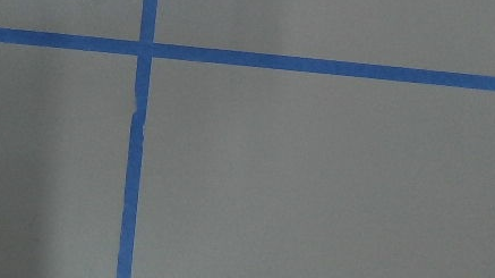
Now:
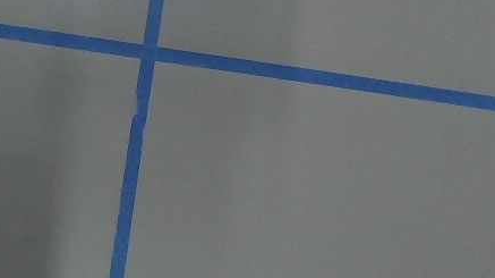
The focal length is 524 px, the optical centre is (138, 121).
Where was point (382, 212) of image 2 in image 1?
[382, 196]
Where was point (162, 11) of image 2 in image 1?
[157, 7]
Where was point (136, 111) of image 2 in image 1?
[135, 108]
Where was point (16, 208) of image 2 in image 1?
[21, 209]
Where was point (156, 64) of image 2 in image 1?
[153, 60]
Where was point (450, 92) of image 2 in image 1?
[447, 74]
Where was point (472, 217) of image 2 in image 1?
[471, 197]
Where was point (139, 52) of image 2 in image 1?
[136, 49]
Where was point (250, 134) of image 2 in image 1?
[250, 126]
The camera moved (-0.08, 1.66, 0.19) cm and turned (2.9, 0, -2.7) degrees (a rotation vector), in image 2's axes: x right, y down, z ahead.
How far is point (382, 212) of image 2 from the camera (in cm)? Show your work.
In image 1: (382, 196)
Lens distortion: small
Corrected for the turn = (382, 196) rotated by (-2.9, 0, 2.7) degrees = (380, 235)
Parallax in y = 235 - 212 = 23 px
Pixels from centre = 235 - 121 = 114 px
Depth = (focal length * move down - pixels from centre * move ahead) / parallax = (524 * 1.66 - 114 * 0.19) / 23 = (869.84 - 21.66) / 23 = 848.18 / 23 = 36.9 cm
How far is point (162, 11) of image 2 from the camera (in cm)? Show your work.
In image 1: (157, 7)
Lens distortion: small
Corrected for the turn = (157, 7) rotated by (-2.9, 0, 2.7) degrees = (161, 35)
Parallax in y = 35 - 11 = 24 px
Pixels from centre = 35 - 121 = -86 px
Depth = (focal length * move down - pixels from centre * move ahead) / parallax = (524 * 1.66 - (-86) * 0.19) / 24 = (869.84 - (-16.34)) / 24 = 886.18 / 24 = 36.9 cm
